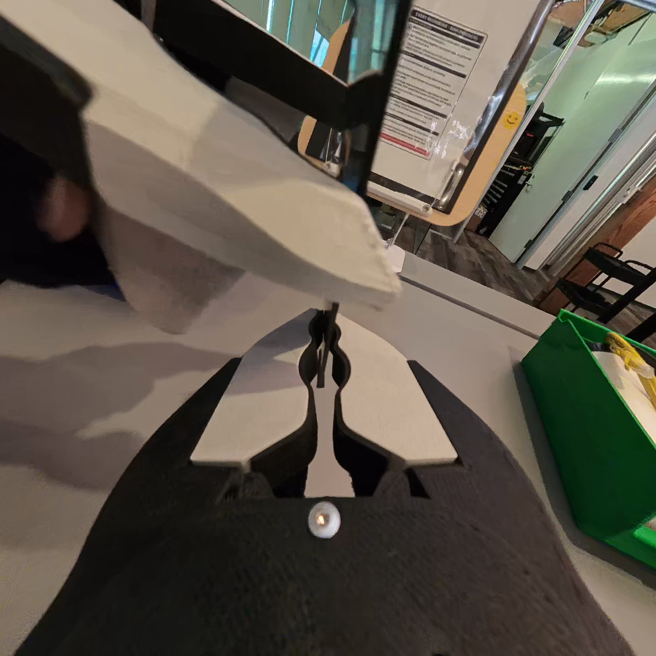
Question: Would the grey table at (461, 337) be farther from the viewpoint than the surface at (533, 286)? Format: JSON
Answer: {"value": false}

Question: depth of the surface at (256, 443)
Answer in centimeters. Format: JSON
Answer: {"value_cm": 6.8}

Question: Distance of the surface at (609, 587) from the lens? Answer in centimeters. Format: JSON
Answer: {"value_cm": 23.1}

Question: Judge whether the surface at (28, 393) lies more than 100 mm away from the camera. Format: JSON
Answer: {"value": true}

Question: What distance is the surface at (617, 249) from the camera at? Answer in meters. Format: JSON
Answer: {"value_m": 2.077}

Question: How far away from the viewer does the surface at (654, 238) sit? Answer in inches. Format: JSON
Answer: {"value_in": 141.8}

